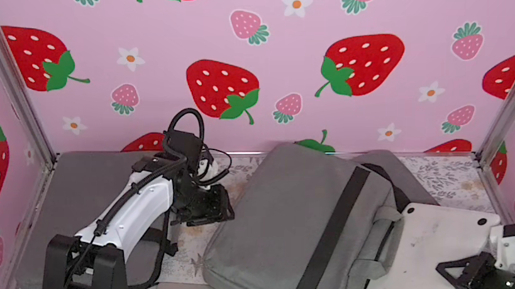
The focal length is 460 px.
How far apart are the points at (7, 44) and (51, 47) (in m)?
0.09
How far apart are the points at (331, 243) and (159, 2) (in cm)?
61.4
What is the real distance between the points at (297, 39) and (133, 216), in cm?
61.5
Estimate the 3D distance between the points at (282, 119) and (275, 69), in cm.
14.5
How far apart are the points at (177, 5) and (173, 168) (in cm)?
43.1
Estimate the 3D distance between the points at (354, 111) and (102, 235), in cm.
79.6
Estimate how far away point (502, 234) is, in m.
0.76
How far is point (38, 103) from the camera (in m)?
1.14
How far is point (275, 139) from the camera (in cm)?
123.1
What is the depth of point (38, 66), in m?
1.06
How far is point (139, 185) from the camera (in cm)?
66.2
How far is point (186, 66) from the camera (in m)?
1.07
